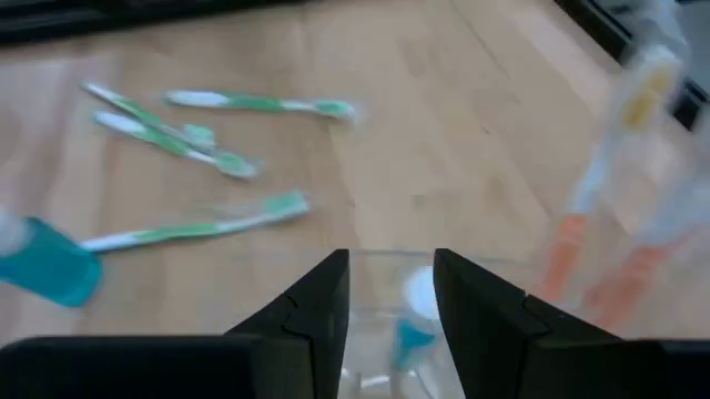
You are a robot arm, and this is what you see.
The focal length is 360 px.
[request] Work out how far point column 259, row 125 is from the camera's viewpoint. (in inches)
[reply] 12.6 inches
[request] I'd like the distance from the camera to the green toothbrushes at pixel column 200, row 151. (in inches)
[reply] 11.9 inches
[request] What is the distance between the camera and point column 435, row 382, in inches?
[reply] 8.1 inches
